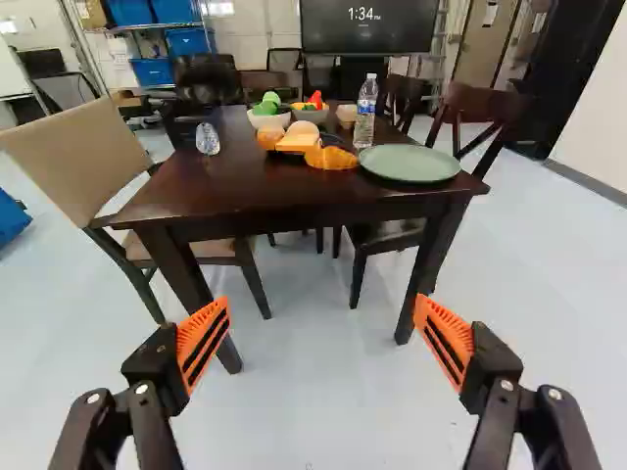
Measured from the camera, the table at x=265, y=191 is 19.8 inches away.
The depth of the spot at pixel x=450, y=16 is 146.0 inches.
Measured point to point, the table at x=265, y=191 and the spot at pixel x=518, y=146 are 144.7 inches apart.
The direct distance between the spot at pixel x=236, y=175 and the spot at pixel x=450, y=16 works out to 211.3 inches.
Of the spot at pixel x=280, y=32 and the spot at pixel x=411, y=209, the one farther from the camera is the spot at pixel x=280, y=32.
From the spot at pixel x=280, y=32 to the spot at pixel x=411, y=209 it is 152.8 inches.
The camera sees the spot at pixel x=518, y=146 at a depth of 112.6 inches.
